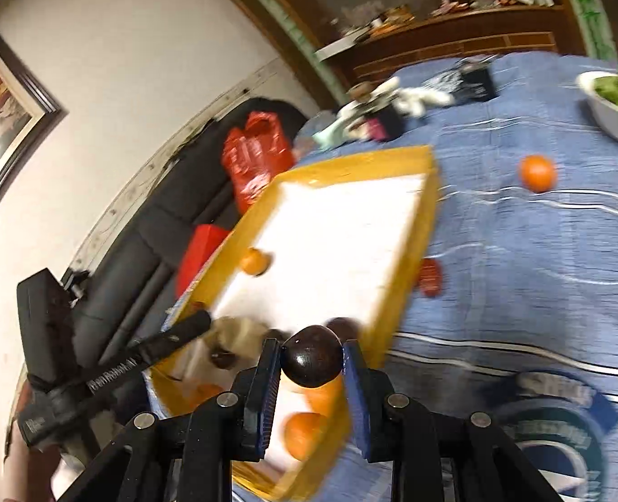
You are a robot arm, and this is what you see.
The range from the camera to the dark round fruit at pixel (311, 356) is 10.8 cm.
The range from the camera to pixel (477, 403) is 11.8 cm.
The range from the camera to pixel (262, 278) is 31.4 cm.
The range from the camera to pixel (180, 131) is 124.9 cm.
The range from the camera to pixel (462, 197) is 22.7 cm.
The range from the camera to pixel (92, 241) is 100.6 cm.
